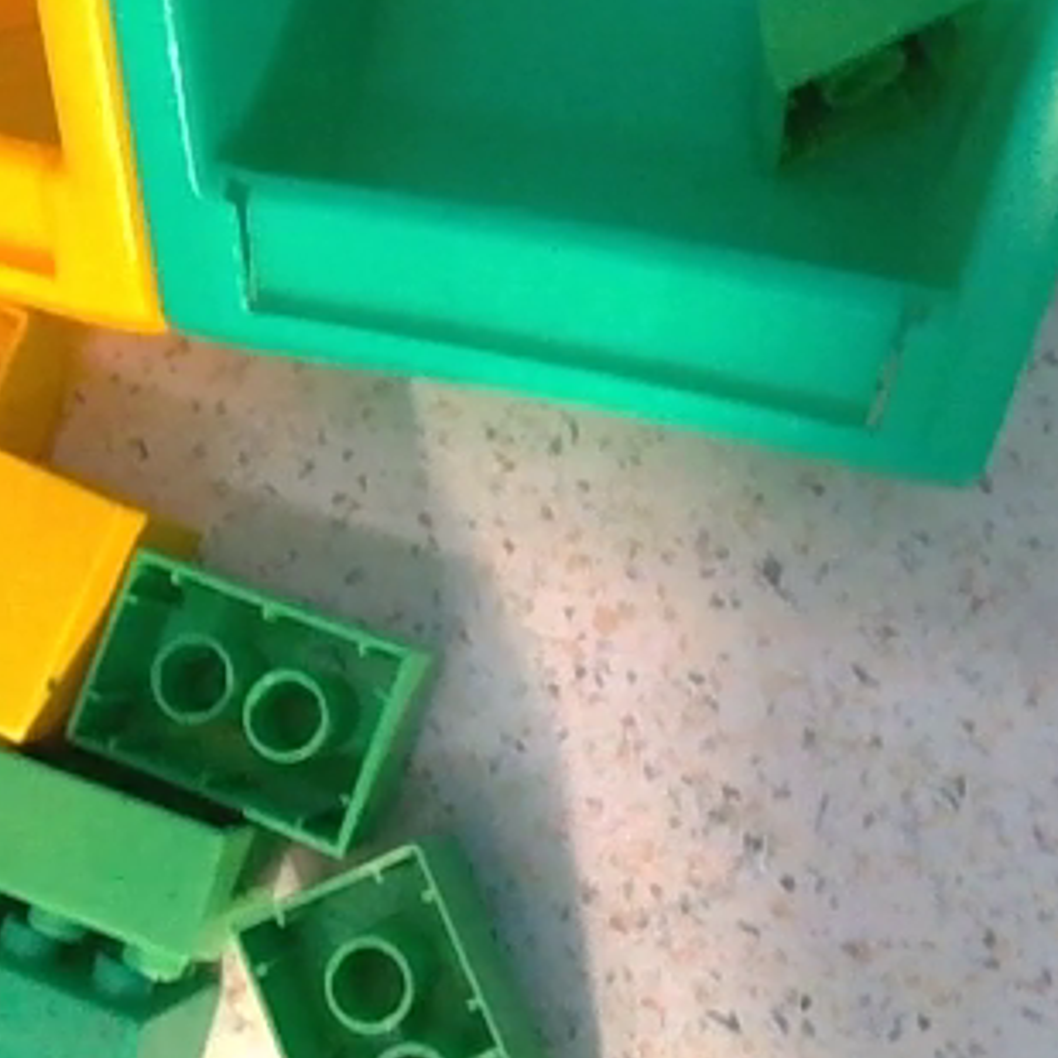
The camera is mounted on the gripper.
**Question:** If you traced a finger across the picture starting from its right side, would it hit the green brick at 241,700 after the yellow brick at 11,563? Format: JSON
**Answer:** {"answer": "no"}

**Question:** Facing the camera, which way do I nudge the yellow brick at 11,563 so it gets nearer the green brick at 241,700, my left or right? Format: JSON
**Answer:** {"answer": "left"}

